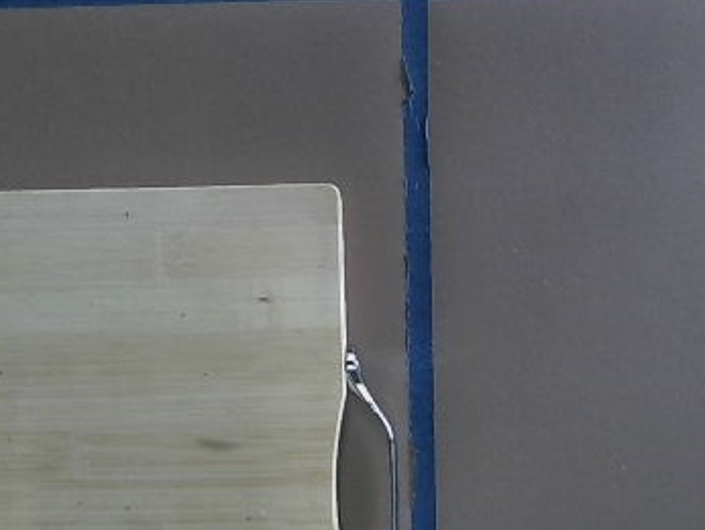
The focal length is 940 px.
[request] Give the depth of the metal handle at (394, 500) relative to the camera. Report lengths in cm.
[reply] 37.6
[request] What's the range from the camera to the point at (626, 247)? Report lengths in cm.
[reply] 37.3
[request] What is the distance between the camera and the point at (357, 449)? Report lengths in cm.
[reply] 37.6
[request] What is the depth value of the point at (624, 66)? Report lengths in cm.
[reply] 37.4
[request] the point at (691, 115) further than 74 cm from cam
(Y/N)
[reply] N
[request] Say the depth of the point at (245, 302). Report lengths in cm.
[reply] 36.9
[request] How far apart, point to point, are the metal handle at (394, 500) and the point at (357, 449)? Report lengths in cm.
[reply] 2.5
[request] How far is the point at (214, 296) from the point at (624, 66)? Report lengths in cm.
[reply] 18.6
